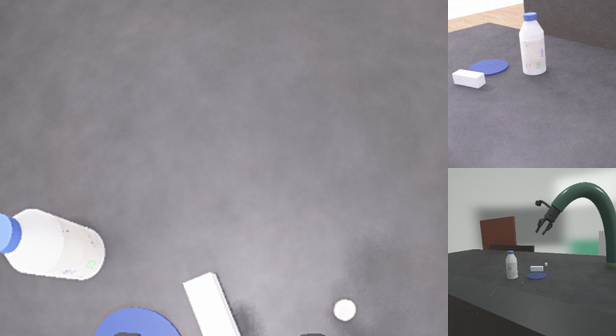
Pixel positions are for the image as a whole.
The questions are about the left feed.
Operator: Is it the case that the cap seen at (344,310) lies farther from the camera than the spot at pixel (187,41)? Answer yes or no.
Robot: No.
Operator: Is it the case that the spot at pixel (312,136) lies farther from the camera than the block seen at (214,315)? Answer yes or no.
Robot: Yes.
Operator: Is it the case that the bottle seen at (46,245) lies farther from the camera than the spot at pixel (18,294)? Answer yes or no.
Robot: No.
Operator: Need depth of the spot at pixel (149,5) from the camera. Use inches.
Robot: 19.3 inches.
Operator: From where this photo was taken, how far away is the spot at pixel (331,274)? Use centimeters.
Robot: 35.3 centimeters.
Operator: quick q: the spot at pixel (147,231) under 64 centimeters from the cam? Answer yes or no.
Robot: Yes.
